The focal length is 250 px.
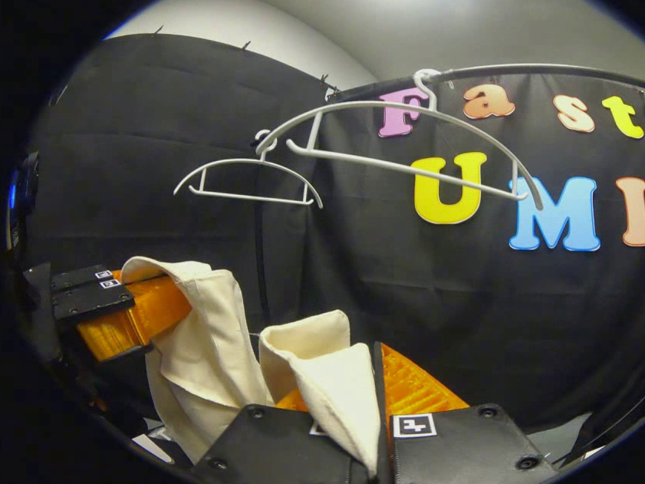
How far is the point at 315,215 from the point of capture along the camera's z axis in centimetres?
114.8

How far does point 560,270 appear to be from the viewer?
0.528 meters

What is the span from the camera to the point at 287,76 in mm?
1060

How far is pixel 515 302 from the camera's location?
0.622 meters

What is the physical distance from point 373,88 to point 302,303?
130.0 centimetres

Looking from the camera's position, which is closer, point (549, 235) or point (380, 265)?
point (549, 235)

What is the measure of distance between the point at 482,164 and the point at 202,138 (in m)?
1.076

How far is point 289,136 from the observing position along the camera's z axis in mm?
1113

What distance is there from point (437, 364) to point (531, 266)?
1.777 ft

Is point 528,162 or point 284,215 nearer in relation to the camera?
point 528,162

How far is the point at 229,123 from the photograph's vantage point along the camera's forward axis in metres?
0.870

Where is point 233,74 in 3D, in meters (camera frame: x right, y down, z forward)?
(-0.472, -0.862, 0.840)

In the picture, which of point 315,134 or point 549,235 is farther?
point 549,235

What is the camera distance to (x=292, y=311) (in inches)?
41.52

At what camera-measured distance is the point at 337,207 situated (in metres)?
1.098

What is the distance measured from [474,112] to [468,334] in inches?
40.26

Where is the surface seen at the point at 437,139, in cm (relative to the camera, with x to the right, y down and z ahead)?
(45.9, -49.1, 86.1)
